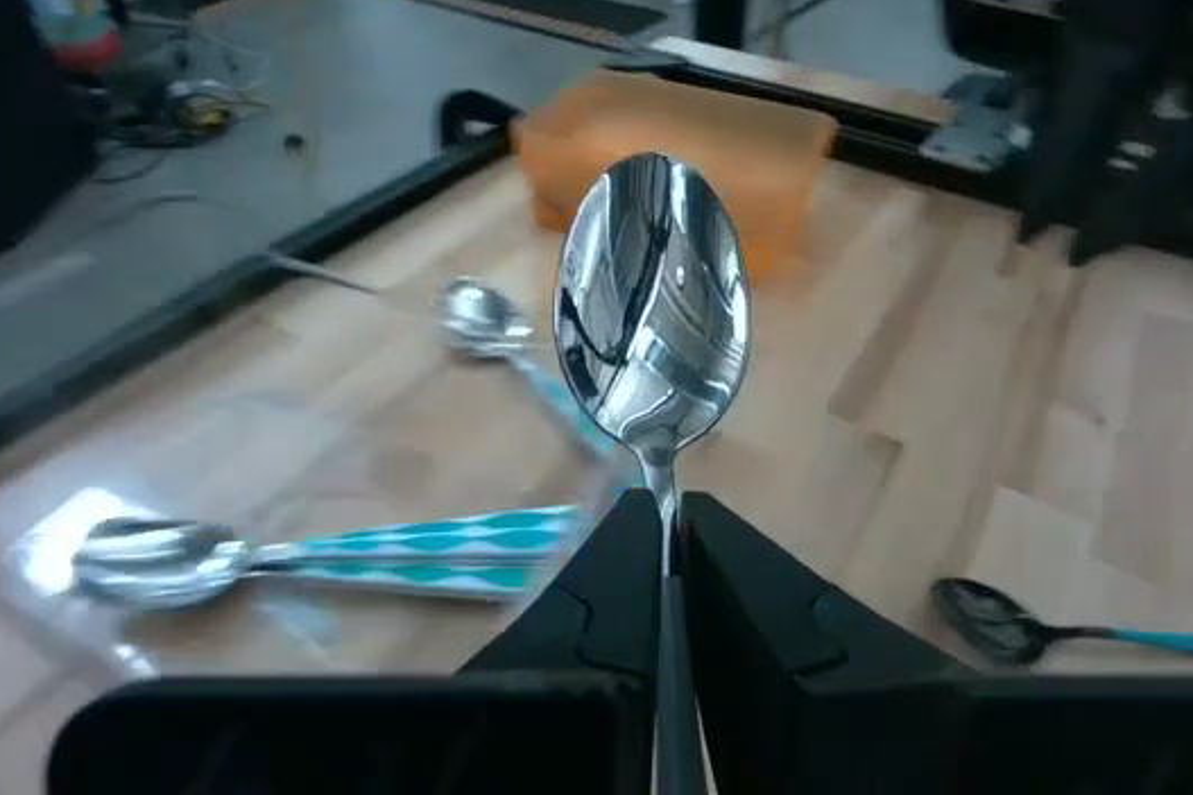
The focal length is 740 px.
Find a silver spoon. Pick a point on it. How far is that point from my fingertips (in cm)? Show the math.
Where the fingertips would meet: at (670, 522), depth ≈ 11.0 cm
Silver spoon: at (150, 565), depth ≈ 27.7 cm
Forward = object depth - fingertip depth = 27.7 - 11.0 = 16.7 cm
Right of the fingertips ≈ -18.2 cm
Down from the fingertips ≈ 4.6 cm
Straight-line distance = sqrt(forward^2 + right^2 + down^2) = sqrt(16.7^2 + (-18.2)^2 + 4.6^2) = 25.1 cm
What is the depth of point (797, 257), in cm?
48.7
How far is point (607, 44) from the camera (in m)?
3.307
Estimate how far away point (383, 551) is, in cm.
29.3
